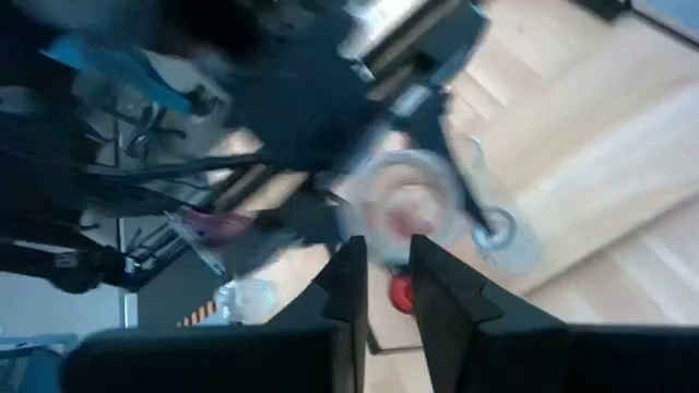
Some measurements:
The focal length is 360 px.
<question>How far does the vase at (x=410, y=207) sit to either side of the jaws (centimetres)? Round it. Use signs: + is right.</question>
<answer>2</answer>
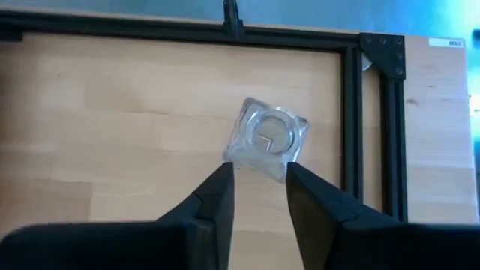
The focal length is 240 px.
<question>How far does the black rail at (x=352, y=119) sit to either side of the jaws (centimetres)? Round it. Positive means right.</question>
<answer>13</answer>
